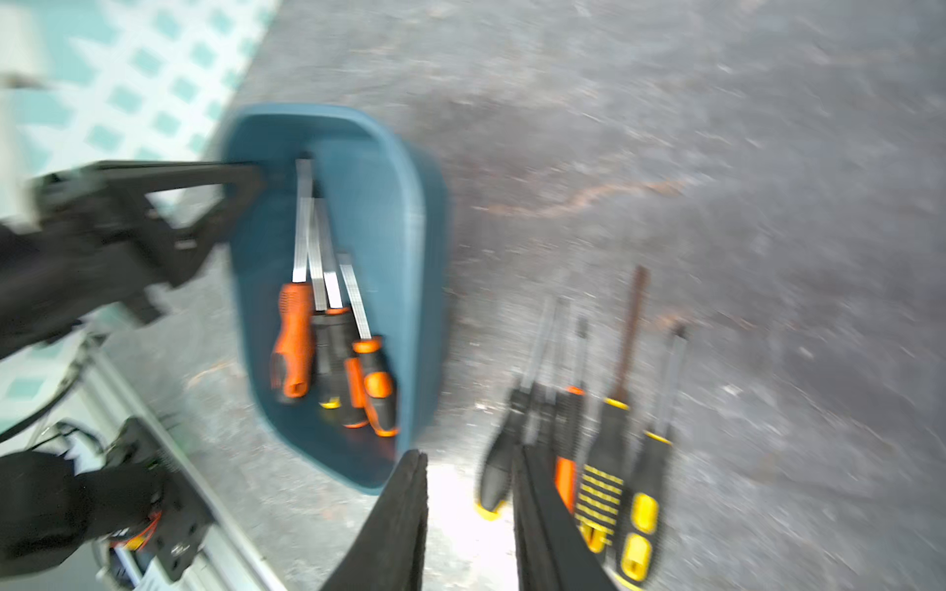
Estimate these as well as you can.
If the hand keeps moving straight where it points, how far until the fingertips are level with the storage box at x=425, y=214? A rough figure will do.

4 inches

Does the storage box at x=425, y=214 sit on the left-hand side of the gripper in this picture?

yes

